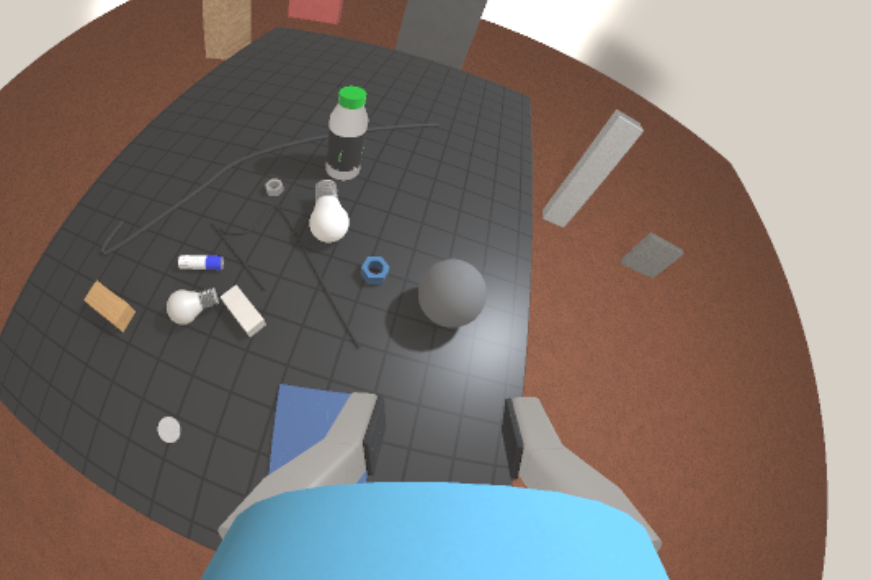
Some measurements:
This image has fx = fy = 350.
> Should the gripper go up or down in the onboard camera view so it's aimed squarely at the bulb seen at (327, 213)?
Up.
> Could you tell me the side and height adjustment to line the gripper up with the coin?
Left by 241 millimeters, down by 112 millimeters.
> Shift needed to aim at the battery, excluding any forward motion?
Left by 249 millimeters, up by 15 millimeters.
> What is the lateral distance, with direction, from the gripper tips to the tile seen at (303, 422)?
Left by 122 millimeters.
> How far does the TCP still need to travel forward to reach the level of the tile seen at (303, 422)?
~132 millimeters.
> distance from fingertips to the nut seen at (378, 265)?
~272 millimeters.
